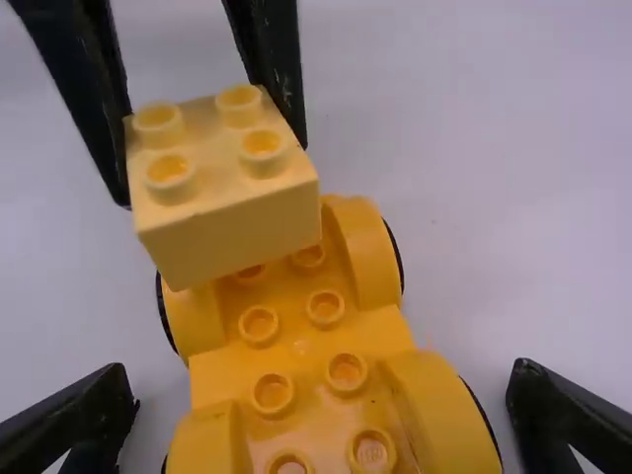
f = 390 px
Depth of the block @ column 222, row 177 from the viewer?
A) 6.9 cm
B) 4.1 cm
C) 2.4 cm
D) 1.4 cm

A) 6.9 cm

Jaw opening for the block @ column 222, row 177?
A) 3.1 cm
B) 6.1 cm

A) 3.1 cm

